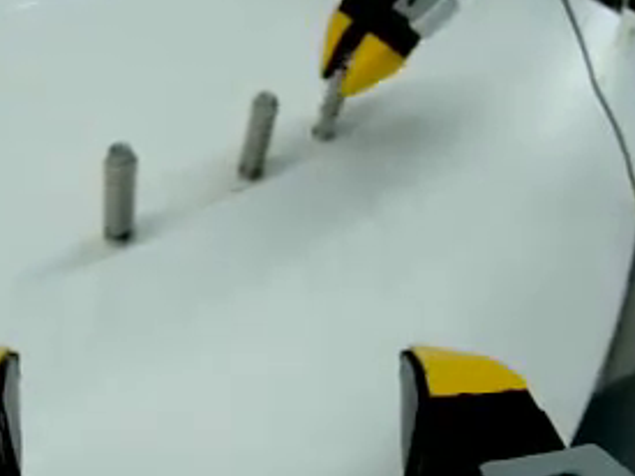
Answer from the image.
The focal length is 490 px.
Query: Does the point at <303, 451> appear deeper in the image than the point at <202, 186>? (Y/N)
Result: N.
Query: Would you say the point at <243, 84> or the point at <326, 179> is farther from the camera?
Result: point at <243, 84>
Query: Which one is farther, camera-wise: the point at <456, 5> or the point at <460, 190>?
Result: point at <460, 190>
